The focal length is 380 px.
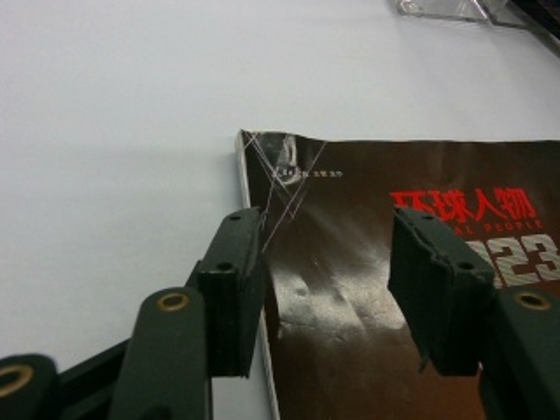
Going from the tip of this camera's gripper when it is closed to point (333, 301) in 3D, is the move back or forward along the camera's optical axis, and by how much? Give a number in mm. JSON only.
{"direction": "forward", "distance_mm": 27}

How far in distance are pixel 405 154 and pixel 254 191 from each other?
0.265 feet

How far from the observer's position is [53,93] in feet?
0.56

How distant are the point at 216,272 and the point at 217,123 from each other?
4.77 inches

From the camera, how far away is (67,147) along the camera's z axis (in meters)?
0.16

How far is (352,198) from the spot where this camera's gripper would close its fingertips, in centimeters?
5.6

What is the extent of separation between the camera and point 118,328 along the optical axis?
0.414ft

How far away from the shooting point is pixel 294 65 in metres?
0.21

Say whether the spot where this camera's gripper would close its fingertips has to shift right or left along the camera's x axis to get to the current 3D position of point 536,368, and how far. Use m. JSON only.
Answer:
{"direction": "right", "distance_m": 0.021}

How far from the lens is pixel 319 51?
0.743 ft

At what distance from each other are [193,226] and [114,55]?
0.342 ft

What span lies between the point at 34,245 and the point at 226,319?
0.321 ft

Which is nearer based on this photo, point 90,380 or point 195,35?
point 90,380

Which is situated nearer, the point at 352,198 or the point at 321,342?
the point at 321,342

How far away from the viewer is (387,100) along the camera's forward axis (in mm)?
214

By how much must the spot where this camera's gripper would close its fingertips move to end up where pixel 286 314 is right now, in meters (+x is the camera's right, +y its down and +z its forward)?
(-0.012, 0.029, 0.021)

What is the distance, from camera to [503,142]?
0.673ft

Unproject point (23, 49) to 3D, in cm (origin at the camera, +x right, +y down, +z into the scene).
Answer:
(-11.9, -7.4, 18.1)

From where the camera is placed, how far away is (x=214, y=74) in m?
0.20

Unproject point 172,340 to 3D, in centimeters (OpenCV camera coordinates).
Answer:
(-1.7, 2.0, 6.0)

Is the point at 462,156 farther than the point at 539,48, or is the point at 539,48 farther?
the point at 539,48

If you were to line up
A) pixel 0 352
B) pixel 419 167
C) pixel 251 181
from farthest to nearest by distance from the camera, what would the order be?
pixel 419 167 > pixel 251 181 > pixel 0 352

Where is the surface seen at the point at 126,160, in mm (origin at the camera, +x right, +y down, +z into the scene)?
(-63, -21, 160)

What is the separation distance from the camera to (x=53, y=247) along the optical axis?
0.14 metres

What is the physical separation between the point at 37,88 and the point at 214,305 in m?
0.15

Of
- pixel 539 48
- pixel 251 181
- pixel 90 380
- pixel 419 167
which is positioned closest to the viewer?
pixel 90 380

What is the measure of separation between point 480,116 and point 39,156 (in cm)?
23.1
